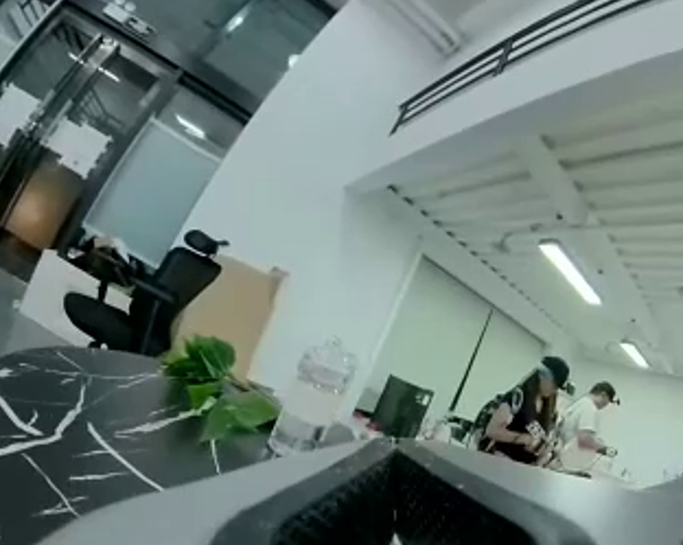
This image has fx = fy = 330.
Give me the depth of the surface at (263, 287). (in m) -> I'd estimate 3.12 meters.
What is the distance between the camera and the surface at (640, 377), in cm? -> Depth: 389 centimeters.
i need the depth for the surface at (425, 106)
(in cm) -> Roughly 323 centimeters from the viewpoint.
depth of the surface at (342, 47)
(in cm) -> Depth: 344 centimeters.
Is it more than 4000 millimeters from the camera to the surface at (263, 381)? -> No.
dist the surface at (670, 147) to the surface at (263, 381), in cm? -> Straight line: 373 centimeters.
